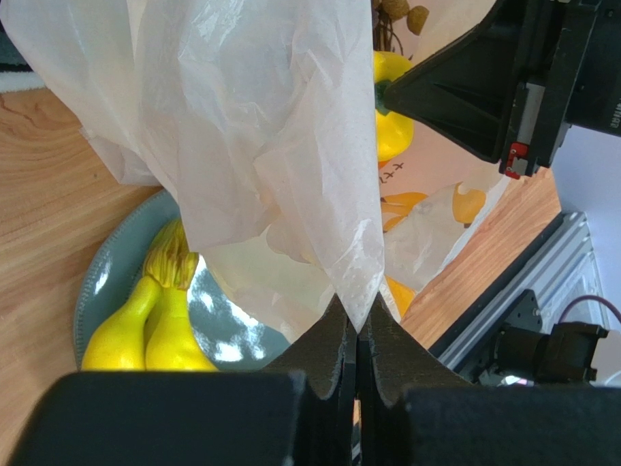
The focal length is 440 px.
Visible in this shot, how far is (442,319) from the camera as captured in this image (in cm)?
50.9

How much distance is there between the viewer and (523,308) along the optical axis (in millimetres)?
589

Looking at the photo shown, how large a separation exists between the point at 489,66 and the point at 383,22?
0.210m

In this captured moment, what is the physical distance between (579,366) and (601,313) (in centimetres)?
41.1

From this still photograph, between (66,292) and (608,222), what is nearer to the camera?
(66,292)

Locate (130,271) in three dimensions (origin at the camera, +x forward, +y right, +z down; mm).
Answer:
(313, -120, 26)

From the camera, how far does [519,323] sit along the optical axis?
1.910ft

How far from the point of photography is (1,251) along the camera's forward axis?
11.28 inches

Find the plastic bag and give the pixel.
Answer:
(226,110)

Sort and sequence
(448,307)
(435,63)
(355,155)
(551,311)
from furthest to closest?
(551,311)
(448,307)
(435,63)
(355,155)

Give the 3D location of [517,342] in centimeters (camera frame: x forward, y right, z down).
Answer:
(52.4, 25.8, 13.7)

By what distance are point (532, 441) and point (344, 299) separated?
7.8cm

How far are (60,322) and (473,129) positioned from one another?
0.921 feet

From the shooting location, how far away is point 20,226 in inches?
11.46

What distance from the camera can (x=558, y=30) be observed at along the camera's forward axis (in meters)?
0.163

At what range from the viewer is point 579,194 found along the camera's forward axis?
0.692m

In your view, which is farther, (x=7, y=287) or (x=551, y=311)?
(x=551, y=311)

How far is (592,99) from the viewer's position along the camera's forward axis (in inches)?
6.62
